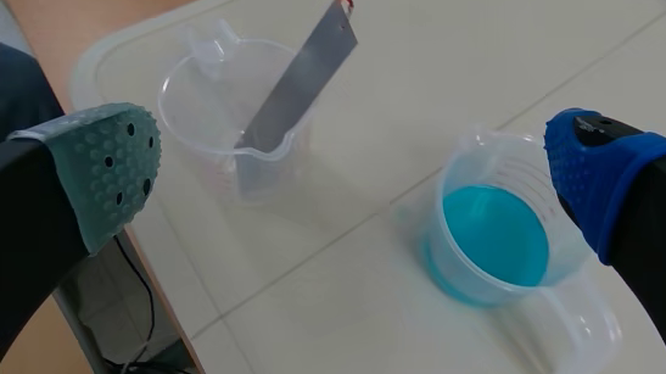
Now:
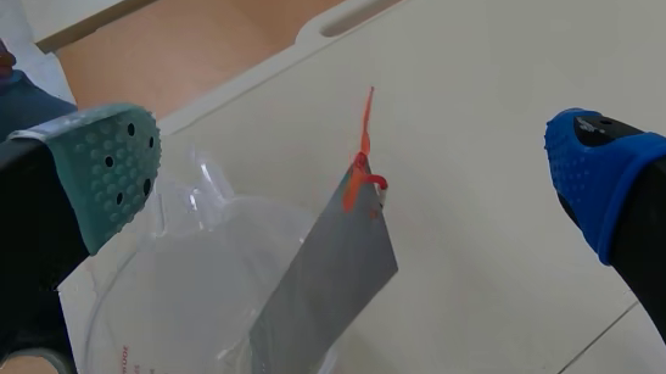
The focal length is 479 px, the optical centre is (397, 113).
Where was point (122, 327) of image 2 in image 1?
hidden
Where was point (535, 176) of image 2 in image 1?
[429, 70]
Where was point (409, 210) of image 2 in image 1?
[345, 84]
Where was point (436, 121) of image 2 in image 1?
[365, 33]
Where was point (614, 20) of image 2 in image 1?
out of view
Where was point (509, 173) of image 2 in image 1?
[412, 67]
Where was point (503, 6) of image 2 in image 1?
out of view
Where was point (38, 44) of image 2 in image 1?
out of view
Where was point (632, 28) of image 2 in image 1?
out of view
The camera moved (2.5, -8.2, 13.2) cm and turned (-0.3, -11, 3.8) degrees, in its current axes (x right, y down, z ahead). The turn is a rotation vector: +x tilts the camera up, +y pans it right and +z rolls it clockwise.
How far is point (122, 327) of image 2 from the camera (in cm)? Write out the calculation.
In image 1: hidden, so can't triangulate
Estimated depth ≈ 25.4 cm
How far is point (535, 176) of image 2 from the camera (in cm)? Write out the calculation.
In image 1: (429, 70)
Lens distortion: small
Without the rotation = (429, 70) rotated by (0.3, 11, -3.8) degrees = (521, 61)
Shift in y = 61 - 176 = -115 px
Pixels from centre = 61 - 113 = -52 px
Depth = (focal length × move down - pixels from centre × move ahead) / shift = (479 × (-8.2) - (-52) × 13.2) / (-115) = (-3927.8 - (-686.4)) / (-115) = -3241.4 / (-115) = 28.2 cm
